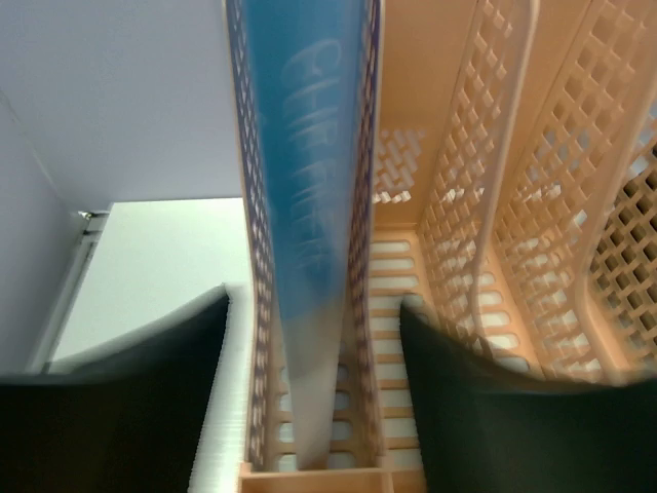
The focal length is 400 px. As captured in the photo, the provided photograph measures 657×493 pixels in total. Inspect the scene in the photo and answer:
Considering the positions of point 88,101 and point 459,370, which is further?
point 88,101

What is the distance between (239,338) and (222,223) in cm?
15.0

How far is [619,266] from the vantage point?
36.1 cm

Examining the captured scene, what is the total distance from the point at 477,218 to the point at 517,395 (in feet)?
0.80

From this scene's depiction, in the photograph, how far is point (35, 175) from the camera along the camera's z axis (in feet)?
1.38

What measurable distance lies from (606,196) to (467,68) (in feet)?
0.43

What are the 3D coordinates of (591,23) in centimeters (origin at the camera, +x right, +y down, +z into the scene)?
(18.3, -15.6, 27.4)

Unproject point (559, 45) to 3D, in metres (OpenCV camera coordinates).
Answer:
(0.173, -0.151, 0.296)

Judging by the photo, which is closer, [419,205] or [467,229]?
[467,229]

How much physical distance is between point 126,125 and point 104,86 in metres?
0.04

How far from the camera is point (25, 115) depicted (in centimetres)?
39.6

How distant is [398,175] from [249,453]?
27.5 cm

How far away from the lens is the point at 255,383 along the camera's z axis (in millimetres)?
265

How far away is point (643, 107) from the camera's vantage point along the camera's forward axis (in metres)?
0.24

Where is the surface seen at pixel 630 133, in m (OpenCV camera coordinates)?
(0.188, -0.072, 0.246)

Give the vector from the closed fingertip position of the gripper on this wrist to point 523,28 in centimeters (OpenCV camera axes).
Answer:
(11.4, -14.0, 7.0)

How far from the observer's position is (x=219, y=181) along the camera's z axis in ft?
1.55

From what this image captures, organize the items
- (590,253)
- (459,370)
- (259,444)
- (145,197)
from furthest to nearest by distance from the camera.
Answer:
(145,197), (590,253), (259,444), (459,370)

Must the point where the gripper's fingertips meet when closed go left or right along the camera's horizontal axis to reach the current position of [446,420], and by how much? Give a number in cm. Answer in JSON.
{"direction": "right", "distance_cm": 3.6}

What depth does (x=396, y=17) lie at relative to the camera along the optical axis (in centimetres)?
28.1

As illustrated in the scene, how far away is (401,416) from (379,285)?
0.426 ft

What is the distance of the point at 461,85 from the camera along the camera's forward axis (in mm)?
307

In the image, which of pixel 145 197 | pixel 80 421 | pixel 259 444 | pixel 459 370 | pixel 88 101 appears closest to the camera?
pixel 80 421

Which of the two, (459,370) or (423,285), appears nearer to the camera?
(459,370)

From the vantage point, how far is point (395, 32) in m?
0.29

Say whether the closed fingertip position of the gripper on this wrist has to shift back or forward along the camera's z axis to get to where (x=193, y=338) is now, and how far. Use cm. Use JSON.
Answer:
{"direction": "back", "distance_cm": 2.5}

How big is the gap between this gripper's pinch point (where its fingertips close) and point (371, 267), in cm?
27.6
